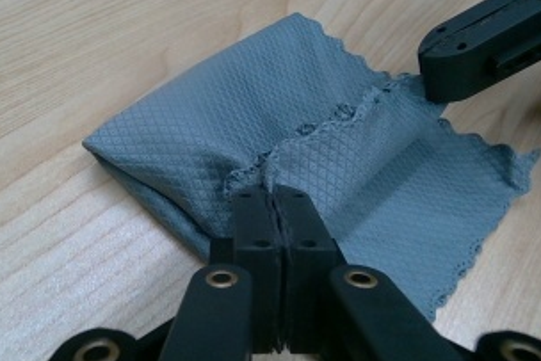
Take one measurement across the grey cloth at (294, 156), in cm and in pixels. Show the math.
True span ≈ 11.5 cm
Edges: (174, 78), (466, 268)
Apparent span = √((466 − 174)² + (268 − 78)²) = 348 px
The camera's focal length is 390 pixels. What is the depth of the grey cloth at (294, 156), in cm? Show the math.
Distance = focal length × true span / apparent span = 390 × 11.5 / 348 = 12.9 cm
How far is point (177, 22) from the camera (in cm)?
18.7
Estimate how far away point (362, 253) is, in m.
0.12
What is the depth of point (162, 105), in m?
0.12
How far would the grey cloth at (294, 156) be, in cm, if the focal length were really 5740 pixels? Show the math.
Distance = focal length × true span / apparent span = 5740 × 11.5 / 348 = 189.7 cm
